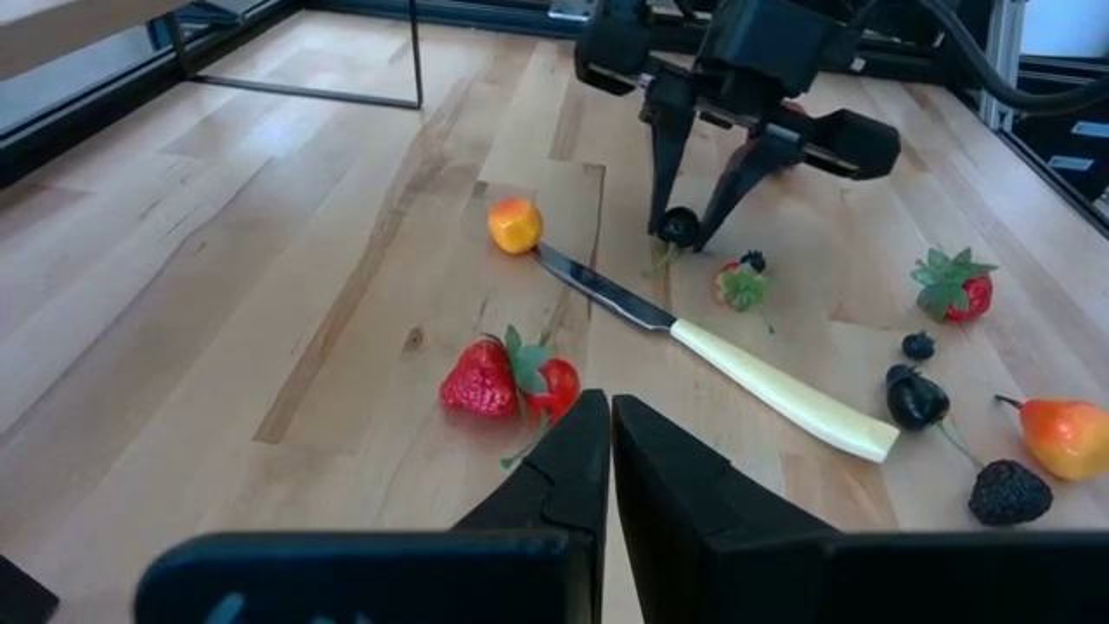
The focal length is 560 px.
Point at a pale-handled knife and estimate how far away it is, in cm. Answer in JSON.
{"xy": [863, 435], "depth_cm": 23.6}
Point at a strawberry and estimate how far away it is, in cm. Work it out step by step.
Position in the image: (957, 293)
Opposite edges: (954, 259), (957, 322)
Size in the image = sqrt((957 - 954)^2 + (322 - 259)^2) = 63 px
Physical size ≈ 3.5 cm
Distance from the camera = focal length * physical size / size in the image = 560 * 3.5 / 63 = 31.1 cm
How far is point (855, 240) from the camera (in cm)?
37.0
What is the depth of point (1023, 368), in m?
0.293
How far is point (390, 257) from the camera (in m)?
0.317
